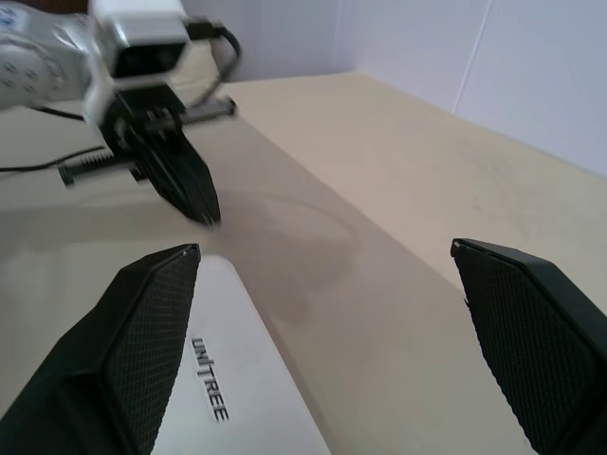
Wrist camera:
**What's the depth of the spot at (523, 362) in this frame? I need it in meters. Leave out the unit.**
0.071

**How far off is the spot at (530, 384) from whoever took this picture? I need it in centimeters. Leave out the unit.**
6.9

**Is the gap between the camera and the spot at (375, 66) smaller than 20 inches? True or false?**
False

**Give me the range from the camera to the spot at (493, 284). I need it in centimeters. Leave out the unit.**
8.2

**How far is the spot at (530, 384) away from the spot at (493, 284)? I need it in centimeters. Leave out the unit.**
2.1

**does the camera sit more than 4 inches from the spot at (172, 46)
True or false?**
True

